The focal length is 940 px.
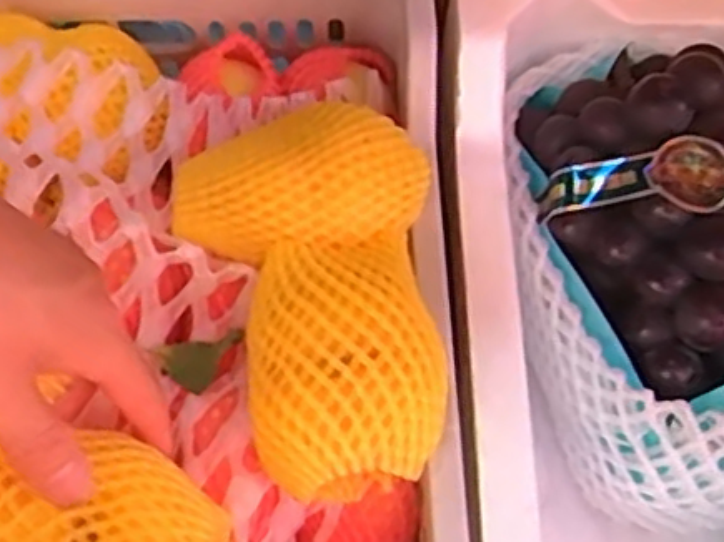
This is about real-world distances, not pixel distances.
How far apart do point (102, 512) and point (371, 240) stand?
0.162 m

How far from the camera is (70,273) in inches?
13.52

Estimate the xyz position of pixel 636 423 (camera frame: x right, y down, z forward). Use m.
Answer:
(0.122, 0.067, 0.414)

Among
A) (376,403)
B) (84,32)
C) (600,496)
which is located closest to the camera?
(376,403)

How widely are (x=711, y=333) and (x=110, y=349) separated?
0.849 feet

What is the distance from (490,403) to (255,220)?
0.433ft

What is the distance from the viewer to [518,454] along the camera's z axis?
401 millimetres

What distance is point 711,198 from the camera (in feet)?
1.393

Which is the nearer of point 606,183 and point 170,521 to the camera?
point 170,521

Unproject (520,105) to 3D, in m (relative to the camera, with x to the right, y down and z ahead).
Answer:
(0.085, -0.090, 0.507)

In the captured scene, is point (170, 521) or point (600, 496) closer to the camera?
point (170, 521)

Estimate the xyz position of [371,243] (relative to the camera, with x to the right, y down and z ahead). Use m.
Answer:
(0.005, -0.012, 0.425)

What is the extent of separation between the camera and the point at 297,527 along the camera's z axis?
0.421 m

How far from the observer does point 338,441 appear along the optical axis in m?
0.361

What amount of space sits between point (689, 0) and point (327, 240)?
0.257 m

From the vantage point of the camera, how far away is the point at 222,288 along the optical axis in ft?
1.478

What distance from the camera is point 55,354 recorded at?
0.330m

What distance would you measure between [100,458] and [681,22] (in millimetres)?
376

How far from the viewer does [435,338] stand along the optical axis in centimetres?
38.2

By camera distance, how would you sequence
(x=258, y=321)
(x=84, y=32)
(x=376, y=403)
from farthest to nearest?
(x=84, y=32)
(x=258, y=321)
(x=376, y=403)

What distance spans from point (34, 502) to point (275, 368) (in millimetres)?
104

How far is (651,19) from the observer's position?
51.3cm
